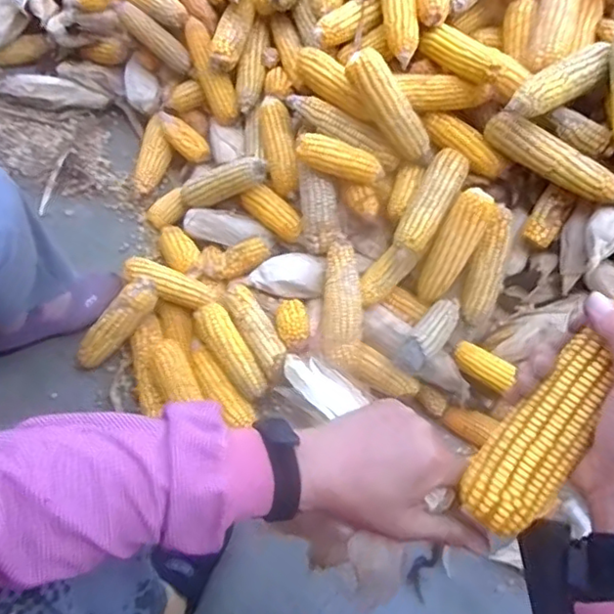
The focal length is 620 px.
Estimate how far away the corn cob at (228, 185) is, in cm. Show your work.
Edges: (181, 199), (265, 163)
Real size ≈ 14.2 cm
Apparent size = √((265 − 181)² + (199 − 163)²) = 91 px
Depth = focal length × real size / apparent size = 620 × 14.2 / 91 = 96.7 cm
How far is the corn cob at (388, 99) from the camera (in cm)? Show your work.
Edges: (355, 51), (423, 164)
Real size ≈ 18.0 cm
Apparent size = √((423 − 355)² + (164 − 51)²) = 132 px
Depth = focal length × real size / apparent size = 620 × 18.0 / 132 = 84.5 cm
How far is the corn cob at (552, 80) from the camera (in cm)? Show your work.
Edges: (506, 108), (610, 51)
Real size ≈ 15.4 cm
Apparent size = √((610 − 506)² + (108 − 51)²) = 119 px
Depth = focal length × real size / apparent size = 620 × 15.4 / 119 = 80.2 cm
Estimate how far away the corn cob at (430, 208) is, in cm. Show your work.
Edges: (457, 151), (406, 249)
Real size ≈ 15.1 cm
Apparent size = √((457 − 406)² + (249 − 151)²) = 110 px
Depth = focal length × real size / apparent size = 620 × 15.1 / 110 = 85.1 cm
